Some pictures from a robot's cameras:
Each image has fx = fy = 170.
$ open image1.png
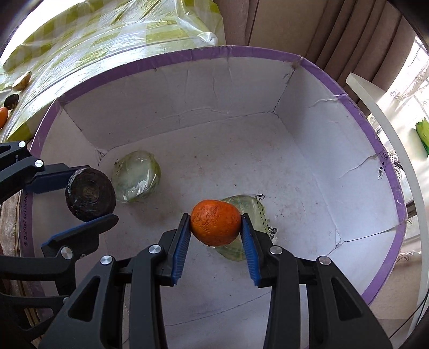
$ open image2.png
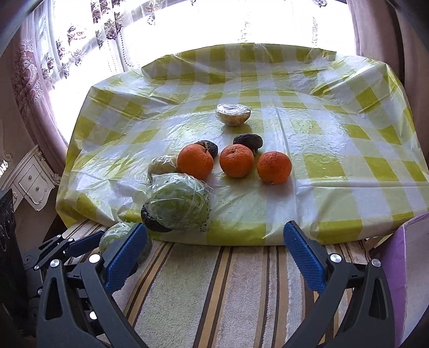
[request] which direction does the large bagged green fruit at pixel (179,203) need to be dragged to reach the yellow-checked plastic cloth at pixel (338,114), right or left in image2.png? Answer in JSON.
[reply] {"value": "right"}
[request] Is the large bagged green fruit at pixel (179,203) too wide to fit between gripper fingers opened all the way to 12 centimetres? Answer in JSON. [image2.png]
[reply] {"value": false}
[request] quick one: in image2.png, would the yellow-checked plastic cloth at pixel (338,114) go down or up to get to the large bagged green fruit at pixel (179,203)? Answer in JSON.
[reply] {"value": "down"}
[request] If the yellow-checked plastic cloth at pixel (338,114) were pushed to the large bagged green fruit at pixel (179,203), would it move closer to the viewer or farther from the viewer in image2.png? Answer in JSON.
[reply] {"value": "closer"}
